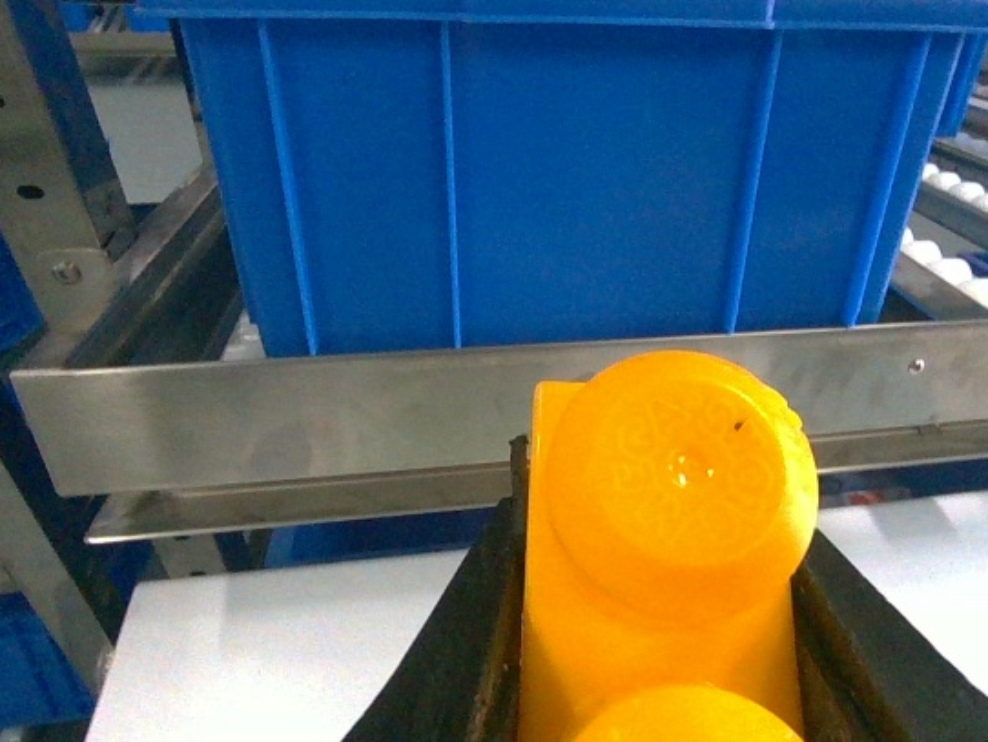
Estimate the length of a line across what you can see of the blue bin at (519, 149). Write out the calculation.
Physical size ~ 31.7 cm
Opposite edges: (218, 163), (934, 132)
Apparent size = sqrt((934 - 218)**2 + (163 - 132)**2) = 717 px
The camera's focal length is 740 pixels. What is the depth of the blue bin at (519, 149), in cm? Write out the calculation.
Depth = focal length * physical size / apparent size = 740 * 31.7 / 717 = 32.7 cm
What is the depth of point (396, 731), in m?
0.06
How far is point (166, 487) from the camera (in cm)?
35.6
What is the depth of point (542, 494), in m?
0.08
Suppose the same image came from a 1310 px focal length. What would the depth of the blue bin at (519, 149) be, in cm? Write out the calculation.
Depth = focal length * physical size / apparent size = 1310 * 31.7 / 717 = 57.9 cm
